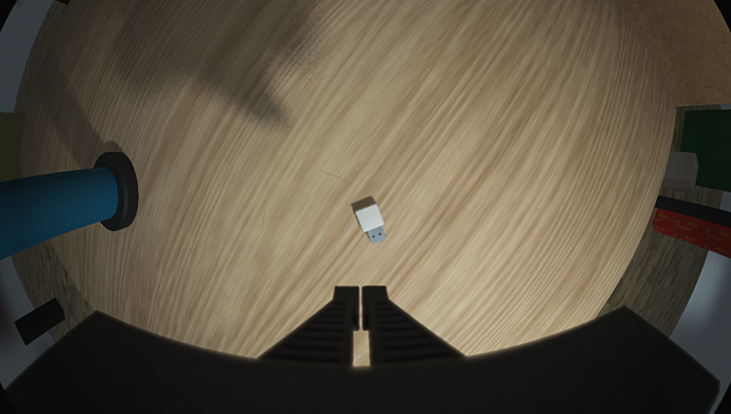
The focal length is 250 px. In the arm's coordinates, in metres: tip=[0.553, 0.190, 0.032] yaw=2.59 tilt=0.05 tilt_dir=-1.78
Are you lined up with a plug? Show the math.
Plug: pixel (371, 222)
Going straight down, the gripper lands at: (361, 231)
Offset right in the picture: about 0.008 m
Offset up in the picture: about 0.010 m
Picture right, in the arm's axes = (cos(yaw), sin(yaw)) = (cos(2.59), sin(2.59)) = (-0.852, 0.524)
Picture up, in the arm's axes = (-sin(yaw), cos(yaw)) = (-0.524, -0.852)
Move = offset right * picture right + offset up * picture up = 0.008 * (-0.852, 0.524) + 0.010 * (-0.524, -0.852) = (-0.012, -0.004) m
Target = tip + move = (0.553, 0.190) + (-0.012, -0.004) = (0.541, 0.186) m
Distance to move = sqrt((-0.012)^2 + (-0.004)^2) = 0.013 m
Lined up (within 0.02 m)? 0.013 < 0.02, so yes
